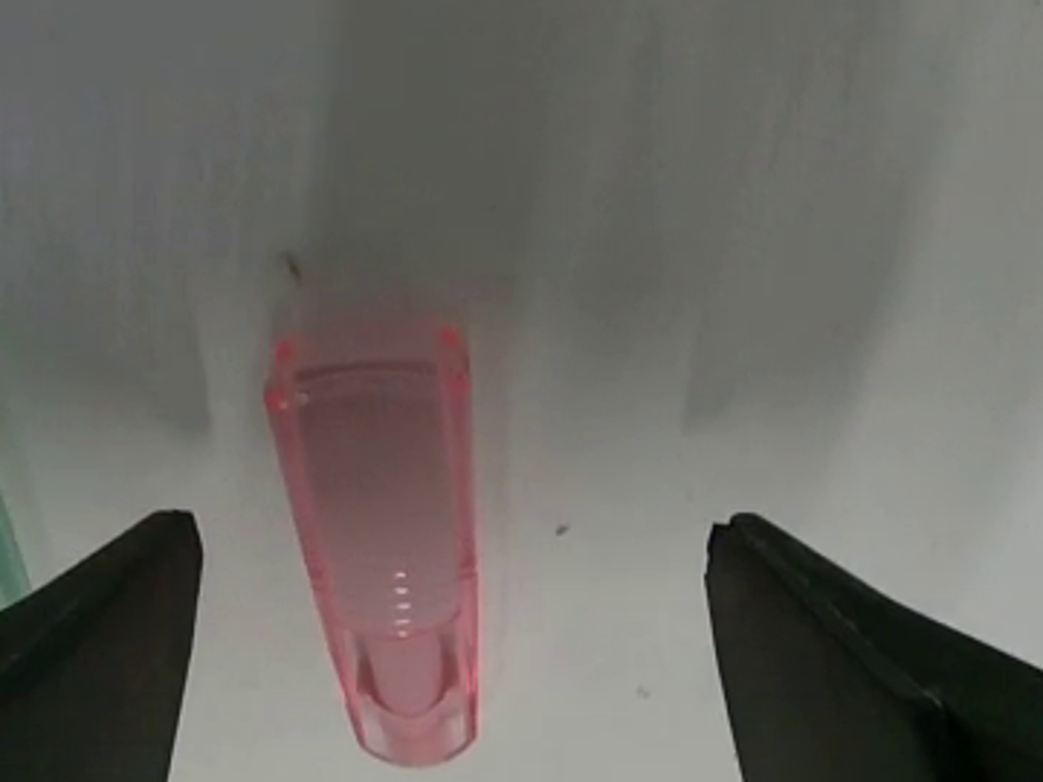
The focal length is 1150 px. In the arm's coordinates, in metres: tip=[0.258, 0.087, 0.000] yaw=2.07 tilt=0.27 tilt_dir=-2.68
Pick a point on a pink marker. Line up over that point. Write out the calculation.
Pink marker: at (369, 404)
Going straight down, the gripper lands at: (448, 488)
Offset right in the picture ≈ -0.010 m
Offset up in the picture ≈ 0.013 m
Picture right, in the arm's axes = (cos(yaw), sin(yaw)) = (cos(2.07), sin(2.07)) = (-0.479, 0.878)
Picture up, in the arm's axes = (-sin(yaw), cos(yaw)) = (-0.878, -0.479)
Move = offset right · picture right + offset up · picture up = -0.010 · (-0.479, 0.878) + 0.013 · (-0.878, -0.479) = (-0.007, -0.015) m
Target = tip + move = (0.258, 0.087) + (-0.007, -0.015) = (0.251, 0.072) m
Length of the move = √((-0.007)² + (-0.015)²) = 0.017 m
Lined up to begin with (within 0.02 m)? 0.017 < 0.02, so yes
